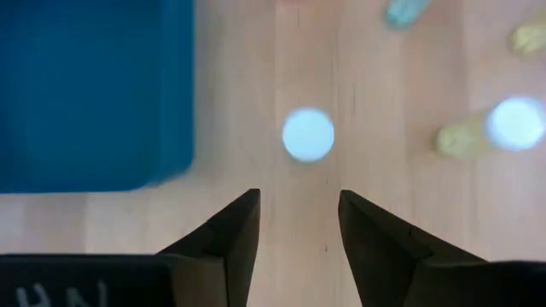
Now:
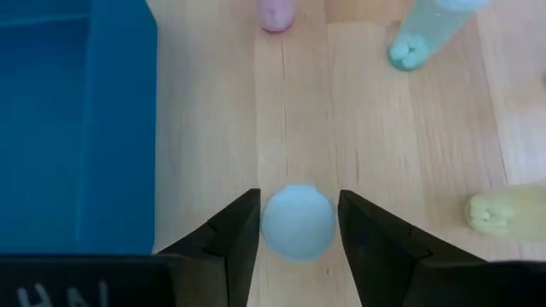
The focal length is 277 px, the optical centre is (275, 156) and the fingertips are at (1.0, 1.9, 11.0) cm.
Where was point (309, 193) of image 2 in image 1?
[316, 115]
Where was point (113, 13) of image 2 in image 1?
out of view
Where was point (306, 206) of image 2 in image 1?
[313, 123]
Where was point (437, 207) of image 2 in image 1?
[414, 138]
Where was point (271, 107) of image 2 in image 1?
[287, 57]
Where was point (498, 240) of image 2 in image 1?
[457, 159]
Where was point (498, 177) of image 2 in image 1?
[464, 115]
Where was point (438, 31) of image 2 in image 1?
out of view
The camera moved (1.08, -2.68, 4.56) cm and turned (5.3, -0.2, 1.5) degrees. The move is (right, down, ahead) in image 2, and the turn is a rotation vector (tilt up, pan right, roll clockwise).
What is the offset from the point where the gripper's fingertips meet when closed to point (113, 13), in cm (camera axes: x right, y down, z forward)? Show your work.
Same point in image 1: out of view, so can't triangulate
Depth ≈ 12.6 cm
Right of the camera = (x - centre x) * depth / focal length = (113 - 275) * 12.6 / 277 = -7.4 cm
Down from the camera = (y - centre y) * depth / focal length = (13 - 156) * 12.6 / 277 = -6.5 cm
From the fingertips = (right, down, depth) - fingertips = (-7.4, -6.5, 12.6) - (1.0, 1.9, 11.0) = (-8.4, -8.4, 1.6) cm
Would the fingertips close on that exact spot? no
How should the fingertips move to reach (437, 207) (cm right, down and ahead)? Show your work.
Same point in image 1: (414, 138)
Lens distortion: small
With the camera's turn undone = (414, 138) rotated by (-5.3, 0.2, -1.5) degrees = (415, 160)
Parallax in y = 160 - 207 = -47 px
Pixels from centre = 160 - 156 = 4 px
Depth = (focal length * move down - pixels from centre * move ahead) / parallax = (277 * (-2.68) - 4 * 4.56) / (-47) = (-742.36 - 18.24) / (-47) = -760.6 / (-47) = 16.2 cm
Right of the camera = (x - centre x) * depth / focal length = (437 - 275) * 16.2 / 277 = 9.5 cm
Down from the camera = (y - centre y) * depth / focal length = (207 - 156) * 16.2 / 277 = 3.0 cm
From the fingertips = (right, down, depth) - fingertips = (9.5, 3.0, 16.2) - (1.0, 1.9, 11.0) = (8.5, 1.1, 5.2) cm
Would the fingertips close on that exact spot? no
